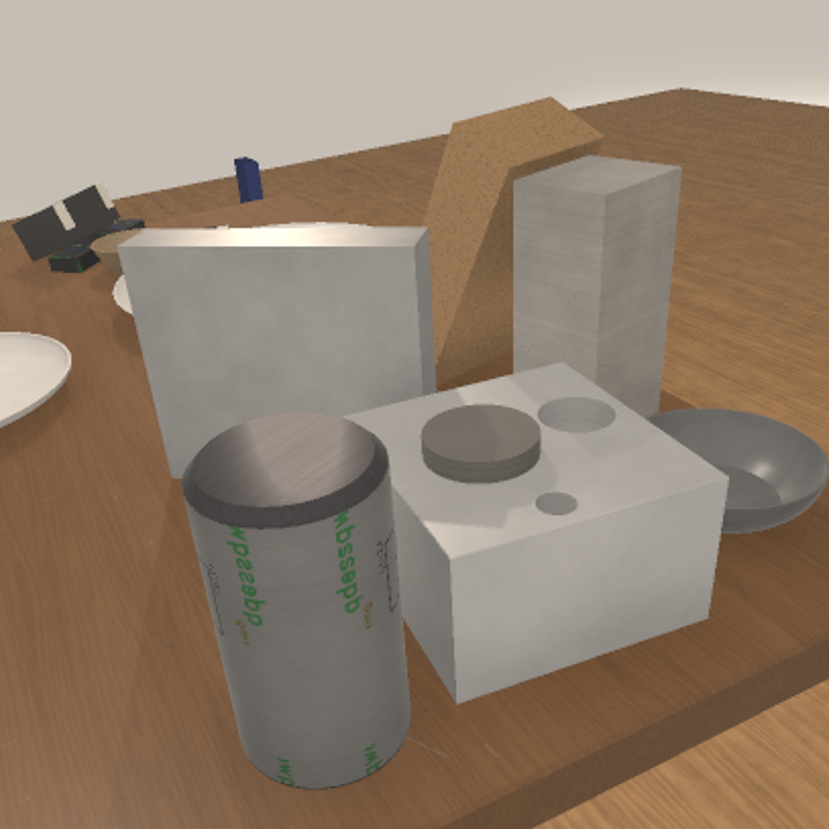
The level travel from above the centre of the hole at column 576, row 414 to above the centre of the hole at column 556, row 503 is 3 in.
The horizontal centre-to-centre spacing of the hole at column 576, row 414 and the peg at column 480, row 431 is 2 in.
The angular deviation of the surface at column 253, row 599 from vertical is 0 deg.
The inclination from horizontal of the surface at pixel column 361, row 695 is 90 deg.
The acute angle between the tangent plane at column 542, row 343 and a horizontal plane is 90 deg.
